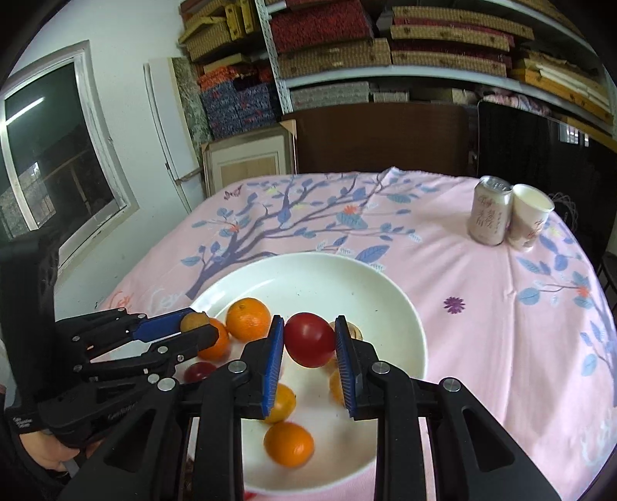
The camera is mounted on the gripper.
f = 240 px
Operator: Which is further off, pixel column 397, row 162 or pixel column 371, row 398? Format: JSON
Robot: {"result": "pixel column 397, row 162"}
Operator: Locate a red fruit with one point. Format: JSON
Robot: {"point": [310, 339]}
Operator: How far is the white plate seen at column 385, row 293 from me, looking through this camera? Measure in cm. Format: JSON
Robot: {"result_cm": 22.7}
